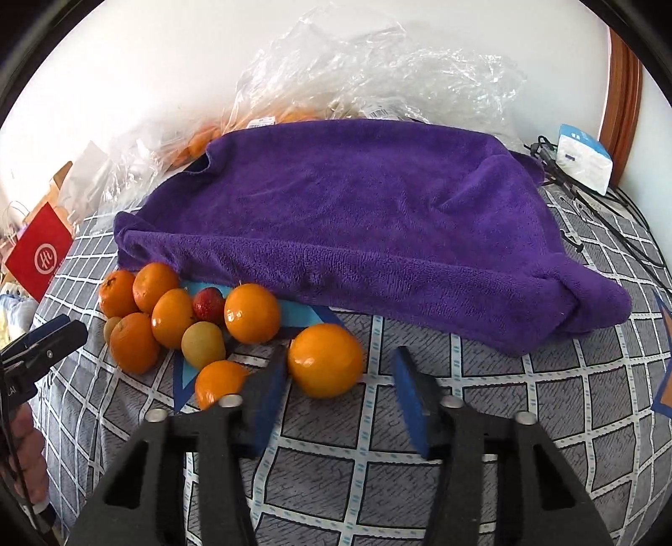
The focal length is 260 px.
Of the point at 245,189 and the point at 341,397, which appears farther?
the point at 245,189

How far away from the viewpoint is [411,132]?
0.229 metres

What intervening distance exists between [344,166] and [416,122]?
95mm

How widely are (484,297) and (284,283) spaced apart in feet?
0.340

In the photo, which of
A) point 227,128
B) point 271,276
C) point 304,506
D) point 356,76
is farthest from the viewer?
point 227,128

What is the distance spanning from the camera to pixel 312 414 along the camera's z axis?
11.0 centimetres

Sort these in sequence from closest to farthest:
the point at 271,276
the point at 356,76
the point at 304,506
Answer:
1. the point at 304,506
2. the point at 271,276
3. the point at 356,76

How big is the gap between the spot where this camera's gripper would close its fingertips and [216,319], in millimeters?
73

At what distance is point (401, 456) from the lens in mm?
94

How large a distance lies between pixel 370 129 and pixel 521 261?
0.678 feet

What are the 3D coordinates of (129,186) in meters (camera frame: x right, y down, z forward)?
(-0.326, -0.154, 0.276)

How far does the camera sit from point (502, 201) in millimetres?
159

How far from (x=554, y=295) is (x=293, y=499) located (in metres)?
0.150

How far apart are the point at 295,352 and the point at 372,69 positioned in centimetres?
37.4

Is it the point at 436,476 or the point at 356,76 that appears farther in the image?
the point at 356,76

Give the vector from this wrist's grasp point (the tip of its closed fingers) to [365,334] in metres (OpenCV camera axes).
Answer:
(0.011, -0.011, 0.005)

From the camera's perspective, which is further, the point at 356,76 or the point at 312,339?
the point at 356,76

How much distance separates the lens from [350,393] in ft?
0.378

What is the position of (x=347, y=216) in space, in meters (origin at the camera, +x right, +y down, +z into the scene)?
(0.004, -0.050, 0.184)

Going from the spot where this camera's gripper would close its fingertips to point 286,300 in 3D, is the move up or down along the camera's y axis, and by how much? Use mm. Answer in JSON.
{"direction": "up", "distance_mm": 28}

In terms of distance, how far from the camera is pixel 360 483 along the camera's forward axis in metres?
0.088

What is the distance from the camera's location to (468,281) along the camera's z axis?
104 mm

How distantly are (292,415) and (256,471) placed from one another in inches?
1.35

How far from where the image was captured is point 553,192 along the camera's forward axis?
18.9cm

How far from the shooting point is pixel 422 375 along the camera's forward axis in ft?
0.289

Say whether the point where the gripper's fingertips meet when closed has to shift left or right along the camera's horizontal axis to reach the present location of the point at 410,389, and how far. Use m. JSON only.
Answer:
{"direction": "right", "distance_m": 0.023}

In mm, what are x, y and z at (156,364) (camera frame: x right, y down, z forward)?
(-120, 51, 130)
